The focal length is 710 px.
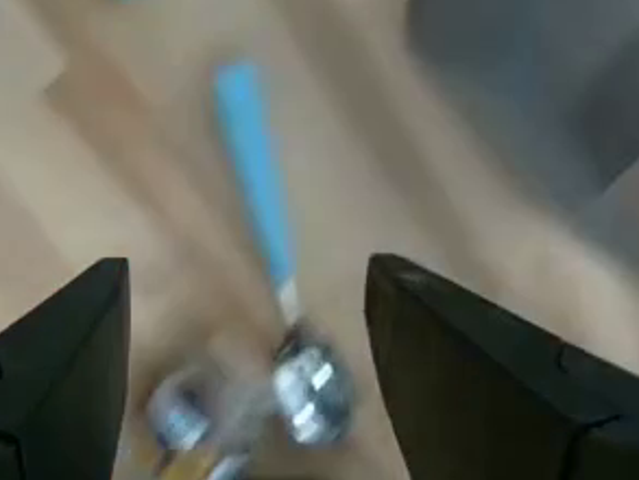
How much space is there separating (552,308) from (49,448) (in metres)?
0.303

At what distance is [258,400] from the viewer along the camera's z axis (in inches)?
10.75

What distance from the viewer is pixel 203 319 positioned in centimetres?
28.1

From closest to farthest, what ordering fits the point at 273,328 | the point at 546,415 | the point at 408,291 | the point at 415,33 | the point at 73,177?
the point at 546,415 → the point at 408,291 → the point at 73,177 → the point at 415,33 → the point at 273,328

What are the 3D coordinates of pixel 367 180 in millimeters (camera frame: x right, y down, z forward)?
(17, -24, 284)

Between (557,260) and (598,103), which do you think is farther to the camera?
(557,260)

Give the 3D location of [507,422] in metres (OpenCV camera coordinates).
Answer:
(0.018, 0.017, 0.074)

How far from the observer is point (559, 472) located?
0.220 feet

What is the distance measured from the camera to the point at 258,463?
0.316 meters

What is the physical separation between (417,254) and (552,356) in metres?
0.228

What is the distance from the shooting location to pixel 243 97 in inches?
9.56

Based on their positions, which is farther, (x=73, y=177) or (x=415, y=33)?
(x=415, y=33)

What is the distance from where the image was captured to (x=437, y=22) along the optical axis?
0.268 meters

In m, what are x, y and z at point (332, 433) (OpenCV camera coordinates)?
(0.004, 0.079, 0.306)

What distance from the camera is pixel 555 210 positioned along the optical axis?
31.9 cm

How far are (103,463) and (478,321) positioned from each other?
48 mm

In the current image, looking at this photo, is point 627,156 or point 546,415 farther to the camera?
point 627,156

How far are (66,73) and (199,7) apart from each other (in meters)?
0.051

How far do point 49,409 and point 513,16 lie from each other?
257mm

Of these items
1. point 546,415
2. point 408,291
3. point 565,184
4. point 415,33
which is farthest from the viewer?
point 565,184

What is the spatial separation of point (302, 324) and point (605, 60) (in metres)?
0.161

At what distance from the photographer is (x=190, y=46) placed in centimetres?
24.1

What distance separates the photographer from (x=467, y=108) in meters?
0.286
